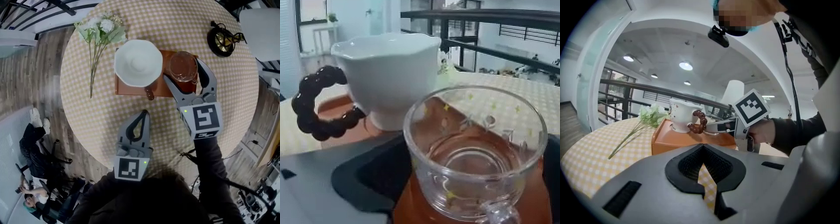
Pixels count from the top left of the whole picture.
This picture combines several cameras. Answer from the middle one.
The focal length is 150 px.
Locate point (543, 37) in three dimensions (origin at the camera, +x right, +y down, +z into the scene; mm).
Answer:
(4429, -2550, 3716)

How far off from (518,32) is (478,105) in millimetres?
6701

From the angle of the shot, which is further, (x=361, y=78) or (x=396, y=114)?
(x=396, y=114)

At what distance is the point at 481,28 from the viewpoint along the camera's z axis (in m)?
5.315

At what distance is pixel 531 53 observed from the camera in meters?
4.310

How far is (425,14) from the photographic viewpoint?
3.749ft

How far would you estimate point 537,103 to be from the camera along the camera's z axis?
10.68 inches

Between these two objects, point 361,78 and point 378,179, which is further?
point 361,78

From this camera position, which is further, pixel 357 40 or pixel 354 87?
pixel 357 40

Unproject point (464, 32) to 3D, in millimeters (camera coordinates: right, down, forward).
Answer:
(1756, -3333, 5532)

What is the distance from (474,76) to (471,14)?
51.1cm

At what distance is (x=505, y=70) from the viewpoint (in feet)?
20.008

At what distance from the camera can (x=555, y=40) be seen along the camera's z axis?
3371 millimetres

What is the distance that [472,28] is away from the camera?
18.038 ft

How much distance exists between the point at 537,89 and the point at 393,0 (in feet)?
5.200

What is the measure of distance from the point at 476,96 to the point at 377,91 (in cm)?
7.7

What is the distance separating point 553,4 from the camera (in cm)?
278.4
